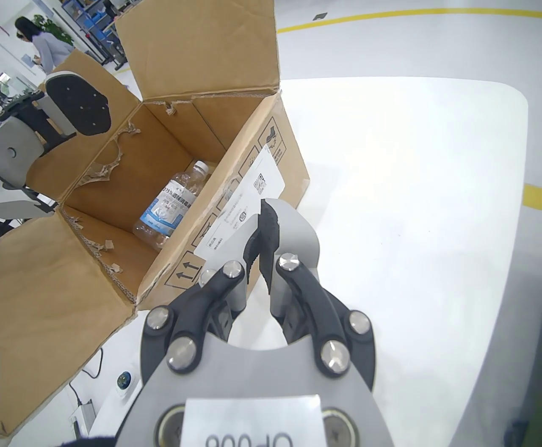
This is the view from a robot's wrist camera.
Query: How far is it from the surface at (x=358, y=264) over to the box seen at (x=191, y=50)? Give it in cm.
Result: 32.6
Query: I'd like the distance from the camera to the box seen at (x=191, y=50). Give it in cm.
Result: 22.6
Query: Between the surface at (x=285, y=25) and the surface at (x=277, y=116), which is further from where the shot was taken?
Result: surface at (x=285, y=25)
Query: How far is the surface at (x=408, y=143) from where the picture was taken? Give it in cm.
Result: 28.9
Query: I want to know how far the surface at (x=427, y=209) is from the camera. Give it in cm.
Result: 24.3
Query: Looking at this photo, what's the depth of the surface at (x=390, y=152)? Give it in cm.
Result: 29.6
